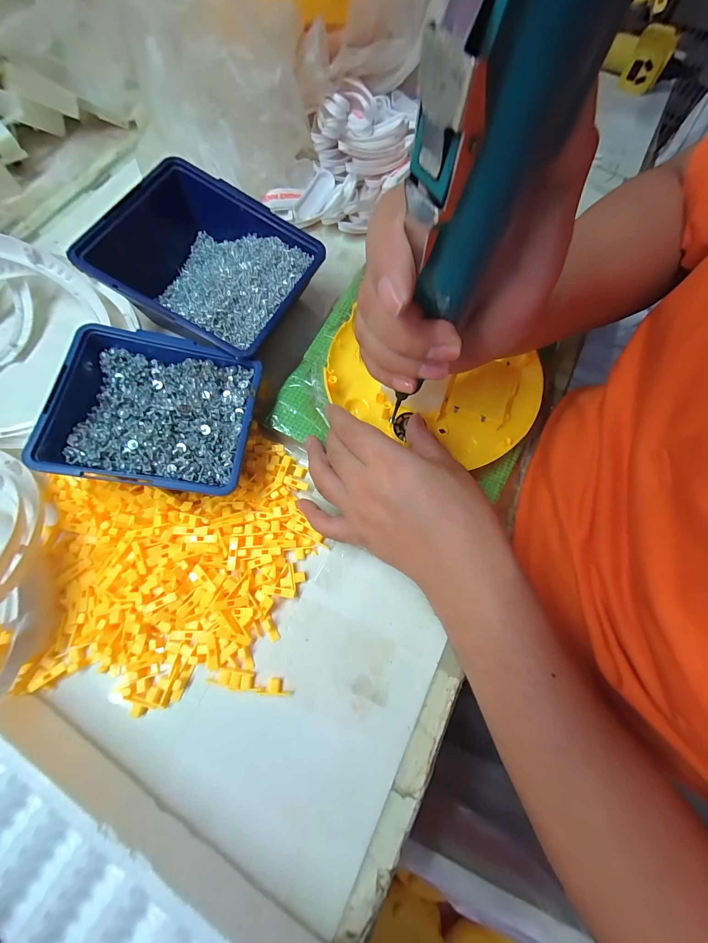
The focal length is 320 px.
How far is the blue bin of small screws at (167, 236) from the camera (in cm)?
29.5
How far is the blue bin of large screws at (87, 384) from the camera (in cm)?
25.6
